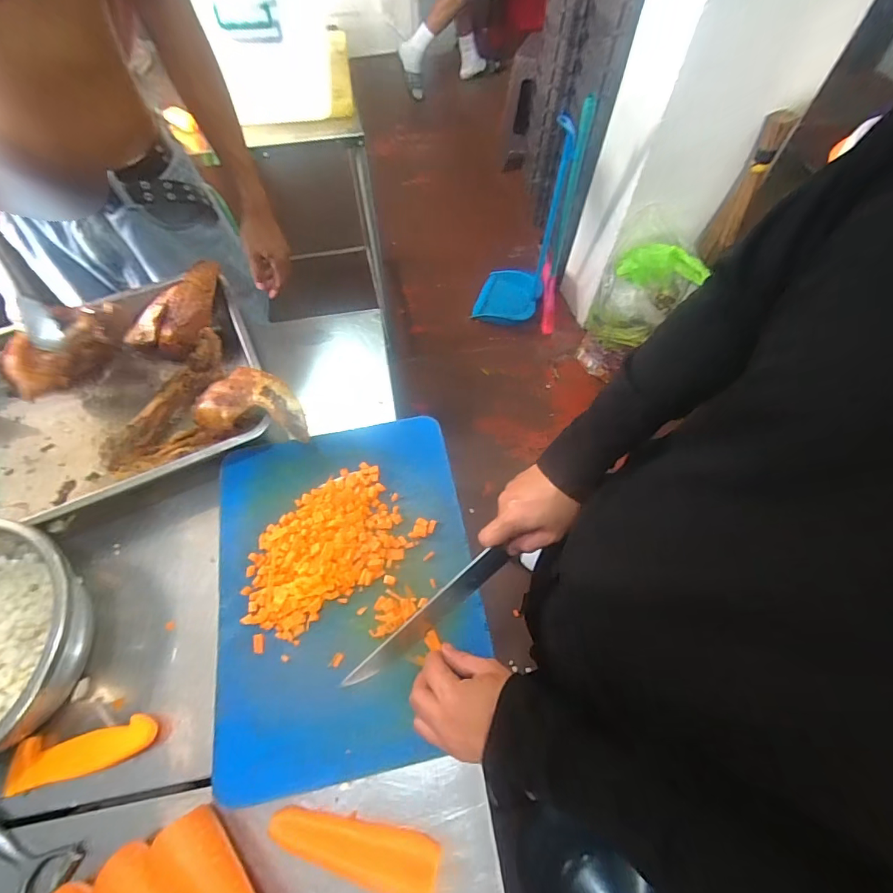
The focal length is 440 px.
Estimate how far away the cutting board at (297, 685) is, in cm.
52.7
